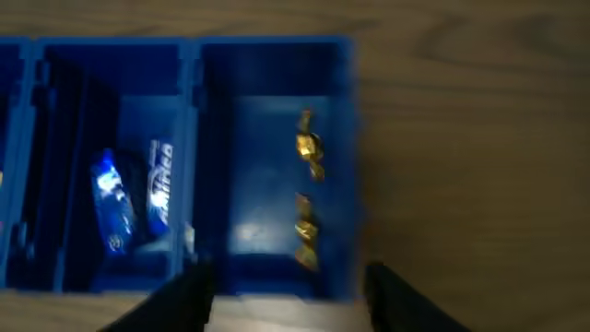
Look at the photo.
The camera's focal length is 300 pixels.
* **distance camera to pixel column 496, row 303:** 23.9 centimeters
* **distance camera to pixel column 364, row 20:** 27.7 centimeters
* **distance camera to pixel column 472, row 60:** 26.9 centimeters
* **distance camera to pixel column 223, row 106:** 24.6 centimeters
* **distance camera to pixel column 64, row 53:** 20.1 centimeters
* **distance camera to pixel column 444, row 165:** 25.6 centimeters
